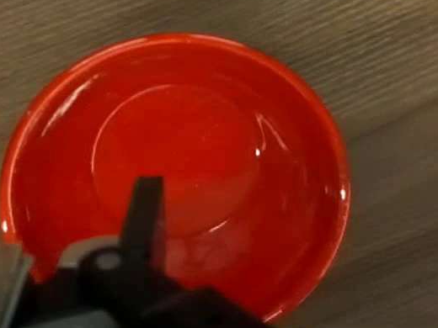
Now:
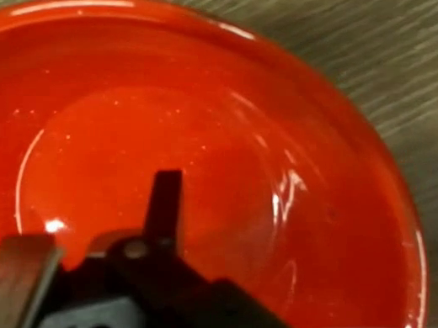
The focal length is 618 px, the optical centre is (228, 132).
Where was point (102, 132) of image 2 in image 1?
[155, 111]
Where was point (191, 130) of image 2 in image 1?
[211, 113]
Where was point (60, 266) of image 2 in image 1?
on the gripper
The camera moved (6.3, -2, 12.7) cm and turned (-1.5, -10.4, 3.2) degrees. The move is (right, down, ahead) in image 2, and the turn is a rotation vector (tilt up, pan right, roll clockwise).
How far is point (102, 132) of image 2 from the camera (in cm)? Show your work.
In image 1: (155, 111)
Lens distortion: small
Without the rotation = (155, 111) rotated by (1.5, 10.4, -3.2) degrees = (266, 96)
Parallax in x = 266 - 102 = 164 px
Pixels from centre = 266 - 228 = 38 px
Depth = (focal length × move right - pixels from centre × move ahead) / parallax = (618 × 6.3 - 38 × 12.7) / 164 = (3893.4 - 482.6) / 164 = 3410.8 / 164 = 20.8 cm
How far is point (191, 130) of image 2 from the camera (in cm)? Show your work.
In image 1: (211, 113)
Lens distortion: small
Without the rotation = (211, 113) rotated by (1.5, 10.4, -3.2) degrees = (322, 94)
Parallax in x = 322 - 191 = 131 px
Pixels from centre = 322 - 228 = 94 px
Depth = (focal length × move right - pixels from centre × move ahead) / parallax = (618 × 6.3 - 94 × 12.7) / 131 = (3893.4 - 1193.8) / 131 = 2699.6 / 131 = 20.6 cm
